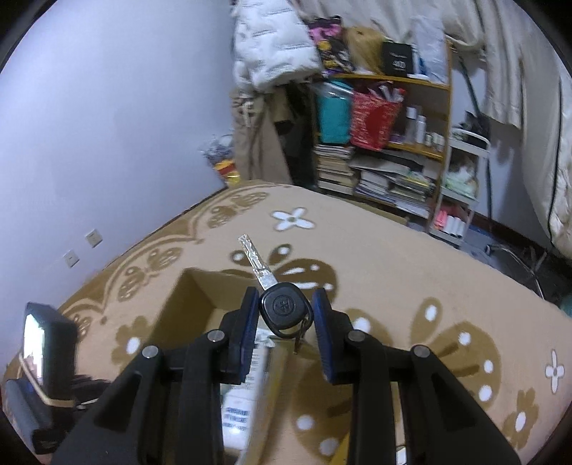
[INFO] the box at column 186, row 304 vs the silver blade at column 255, row 259 nearer: The silver blade
[INFO] point column 412, row 242 z-depth: 39.9 cm
[INFO] farther from viewpoint the car key at column 285, row 307 vs point column 362, row 293: Point column 362, row 293
[INFO] point column 174, row 314 depth from viewpoint: 24.5 cm
[INFO] point column 284, row 161 observed depth: 119.7 cm
